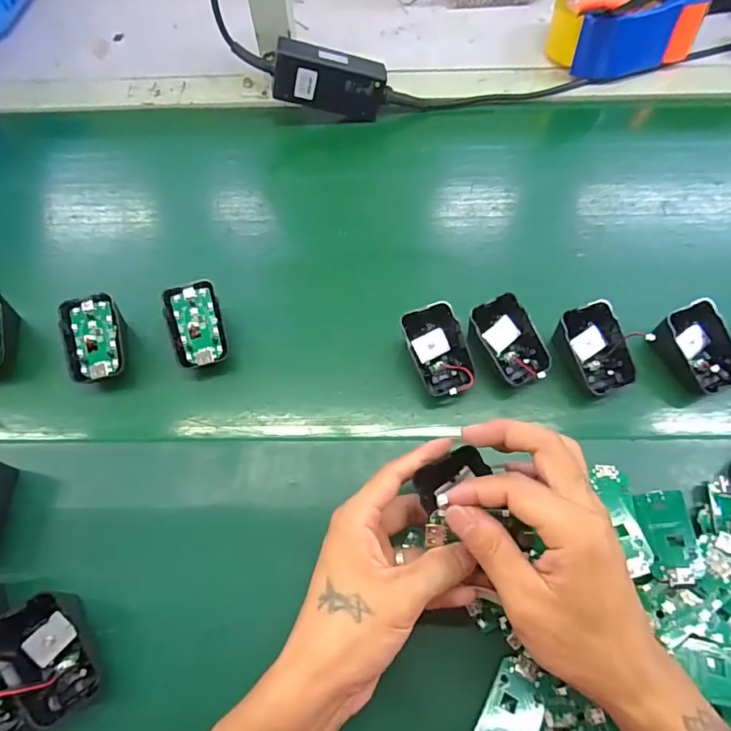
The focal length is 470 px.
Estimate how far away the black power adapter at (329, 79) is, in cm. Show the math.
Edges: (274, 66), (384, 96)
Real size ≈ 12.0 cm
Size in pixels = √((384 - 274)² + (96 - 66)²) = 114 px
Distance from the camera = focal length × real size / size in pixels = 470 × 12.0 / 114 = 49.5 cm
